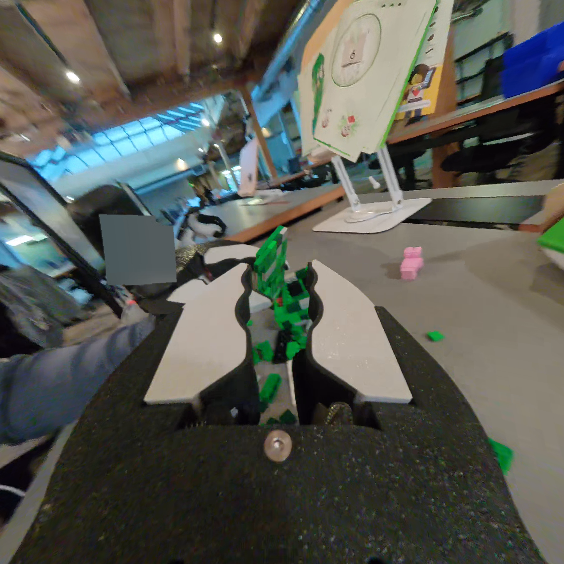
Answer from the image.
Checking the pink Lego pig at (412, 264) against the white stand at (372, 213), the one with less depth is the pink Lego pig.
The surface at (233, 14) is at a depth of 3.99 m.
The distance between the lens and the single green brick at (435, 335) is 0.20 m.
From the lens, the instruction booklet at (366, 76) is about 0.35 m away.
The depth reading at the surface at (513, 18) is 2.43 m.
